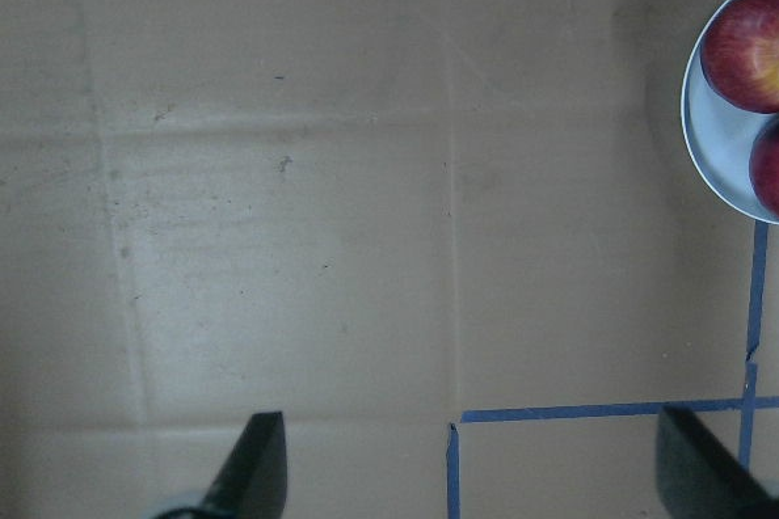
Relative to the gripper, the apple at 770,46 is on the right.
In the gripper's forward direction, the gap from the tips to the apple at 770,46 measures 220 millimeters.
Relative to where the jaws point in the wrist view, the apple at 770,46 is 132 millimeters up.
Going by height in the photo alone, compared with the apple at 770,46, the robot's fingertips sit lower.
